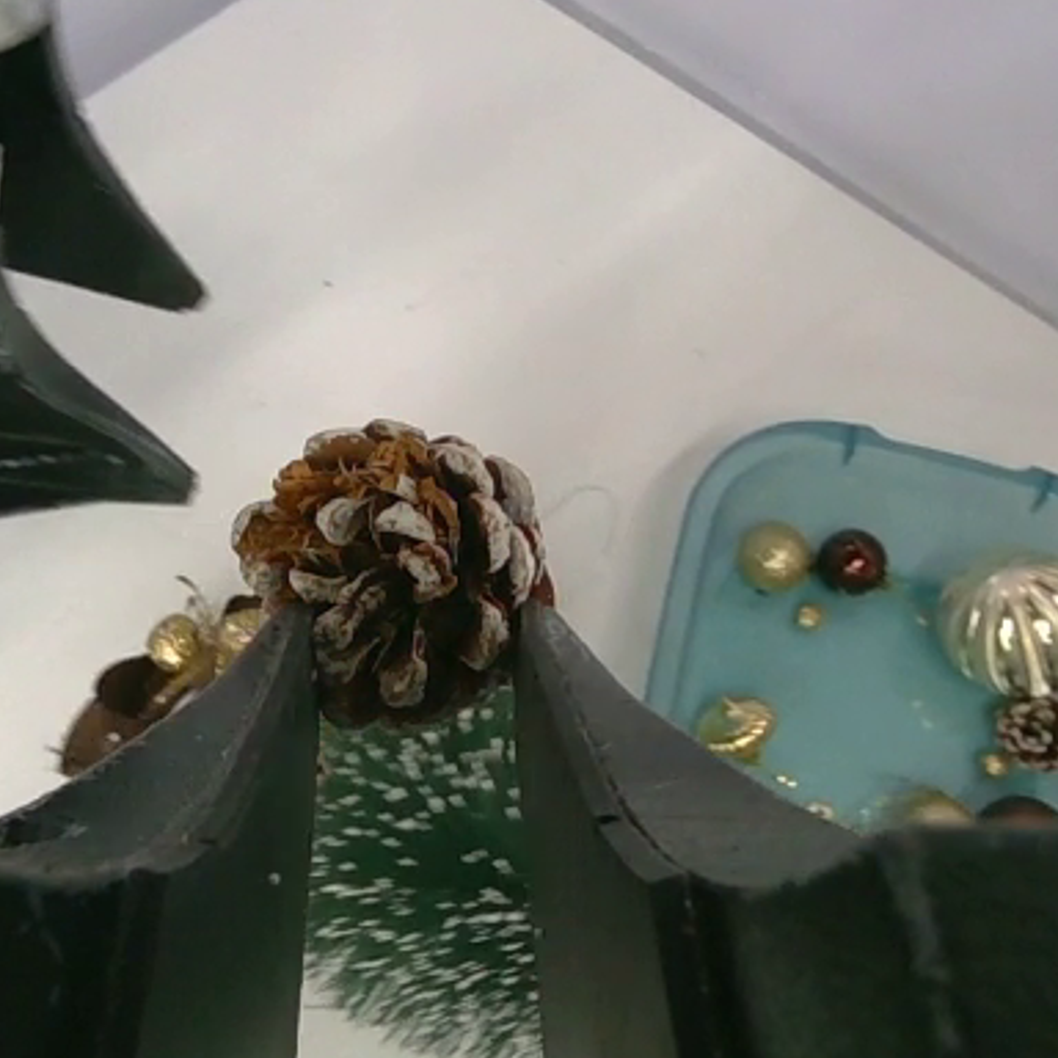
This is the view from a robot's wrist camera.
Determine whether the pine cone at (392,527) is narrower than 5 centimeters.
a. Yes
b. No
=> a
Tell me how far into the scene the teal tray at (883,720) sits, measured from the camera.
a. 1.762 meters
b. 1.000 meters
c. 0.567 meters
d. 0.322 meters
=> c
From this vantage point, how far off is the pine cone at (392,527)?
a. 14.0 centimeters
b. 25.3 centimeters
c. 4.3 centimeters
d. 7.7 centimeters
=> a
